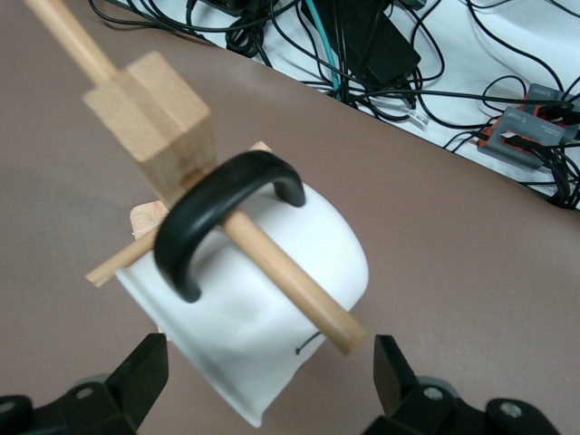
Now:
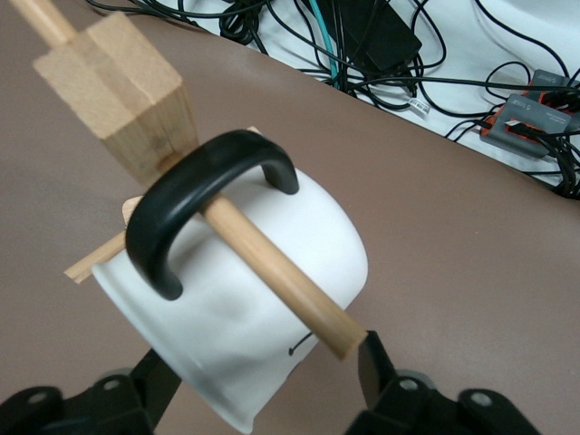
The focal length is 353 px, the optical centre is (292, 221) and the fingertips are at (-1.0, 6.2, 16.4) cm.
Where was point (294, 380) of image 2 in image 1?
[299, 377]
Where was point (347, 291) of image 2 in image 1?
[350, 295]
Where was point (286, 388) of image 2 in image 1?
[292, 384]
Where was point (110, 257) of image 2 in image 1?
[129, 263]
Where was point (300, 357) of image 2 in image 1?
[306, 356]
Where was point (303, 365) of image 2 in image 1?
[308, 364]
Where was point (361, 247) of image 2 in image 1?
[362, 255]
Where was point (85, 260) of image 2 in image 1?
[105, 265]
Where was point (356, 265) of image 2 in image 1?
[358, 272]
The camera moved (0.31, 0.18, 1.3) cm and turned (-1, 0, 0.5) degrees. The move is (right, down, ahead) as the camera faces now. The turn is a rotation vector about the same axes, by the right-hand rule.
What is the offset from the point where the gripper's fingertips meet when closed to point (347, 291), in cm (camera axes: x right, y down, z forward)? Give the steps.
Same point in image 1: (350, 295)
Lens distortion: small
Without the rotation = (350, 295) rotated by (1, 0, -0.5) degrees = (350, 288)
Parallax in x = 350 − 347 = 3 px, too small to triangulate
Estimated depth ≈ 14.5 cm
Right of the camera = (x − centre x) × depth / focal length = (347 − 292) × 14.5 / 353 = 2.3 cm
Down from the camera = (y − centre y) × depth / focal length = (291 − 221) × 14.5 / 353 = 2.9 cm
Offset = (right, down, depth) − fingertips = (2.3, 2.9, 14.5) − (-1.0, 6.2, 16.4) = (3.3, -3.3, -1.9) cm
If I closed now, would that point be between the fingertips? no
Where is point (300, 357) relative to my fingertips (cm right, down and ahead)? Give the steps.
Same point in image 1: (306, 356)
Lens distortion: small
Without the rotation = (306, 356) rotated by (1, 0, -0.5) degrees = (307, 349)
Parallax in y = 349 − 357 = -8 px, too small to triangulate
Estimated depth ≈ 14.2 cm
Right of the camera = (x − centre x) × depth / focal length = (300 − 292) × 14.2 / 353 = 0.3 cm
Down from the camera = (y − centre y) × depth / focal length = (357 − 221) × 14.2 / 353 = 5.5 cm
Offset = (right, down, depth) − fingertips = (0.3, 5.5, 14.2) − (-1.0, 6.2, 16.4) = (1.3, -0.7, -2.2) cm
If I closed now, would that point be between the fingertips? yes
